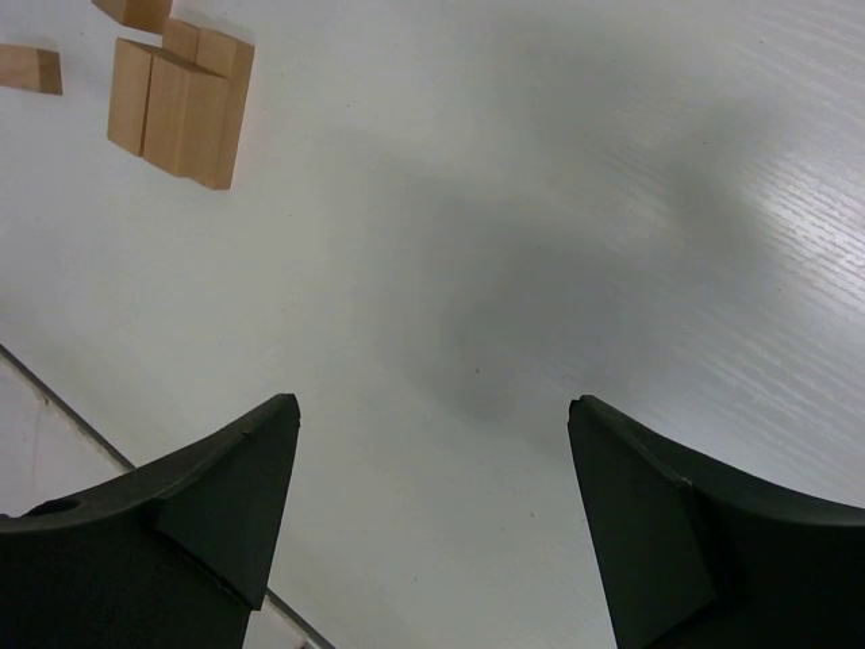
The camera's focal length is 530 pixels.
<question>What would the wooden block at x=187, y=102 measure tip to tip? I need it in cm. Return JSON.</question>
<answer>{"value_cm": 5.1}</answer>
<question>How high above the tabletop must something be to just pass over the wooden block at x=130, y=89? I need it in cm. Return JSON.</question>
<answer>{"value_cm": 3.7}</answer>
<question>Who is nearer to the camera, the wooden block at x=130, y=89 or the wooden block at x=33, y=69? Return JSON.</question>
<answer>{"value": "wooden block at x=130, y=89"}</answer>
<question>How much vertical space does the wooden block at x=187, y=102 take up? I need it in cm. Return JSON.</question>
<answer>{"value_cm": 3.7}</answer>
